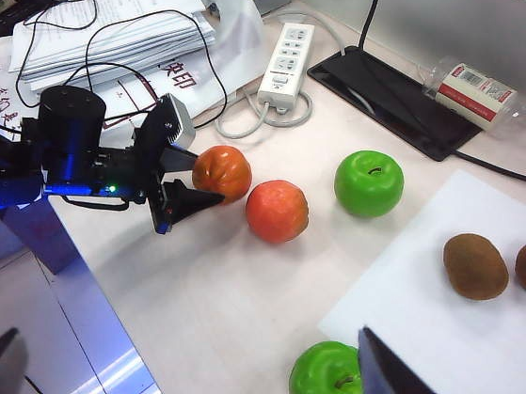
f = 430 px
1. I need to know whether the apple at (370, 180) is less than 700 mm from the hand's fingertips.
yes
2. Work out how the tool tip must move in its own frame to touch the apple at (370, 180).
163 mm right / 190 mm down / 355 mm forward
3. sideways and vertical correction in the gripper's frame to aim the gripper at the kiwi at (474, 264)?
256 mm right / 237 mm down
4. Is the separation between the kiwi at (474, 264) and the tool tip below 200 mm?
no
